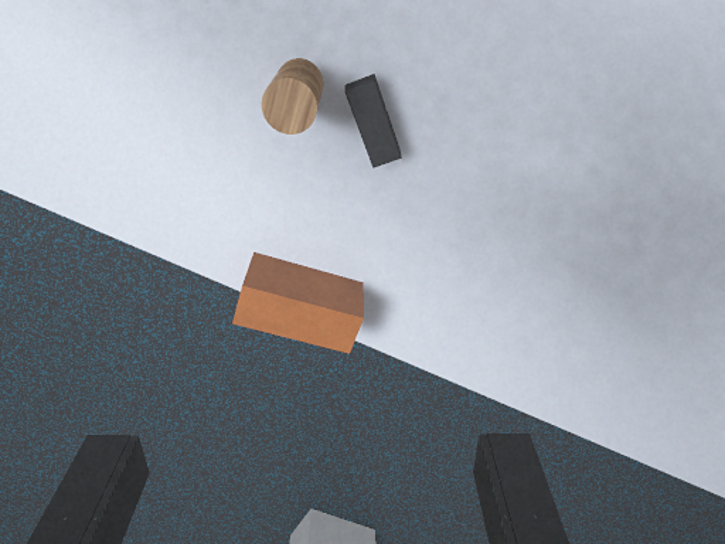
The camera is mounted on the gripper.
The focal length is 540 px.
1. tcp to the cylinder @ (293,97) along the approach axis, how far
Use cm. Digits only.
24.4
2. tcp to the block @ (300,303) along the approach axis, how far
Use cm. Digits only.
26.0
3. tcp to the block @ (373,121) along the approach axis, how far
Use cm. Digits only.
29.0
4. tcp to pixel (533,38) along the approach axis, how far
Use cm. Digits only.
31.3
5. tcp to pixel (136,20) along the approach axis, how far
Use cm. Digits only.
31.3
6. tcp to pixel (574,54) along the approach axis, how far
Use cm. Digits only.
31.3
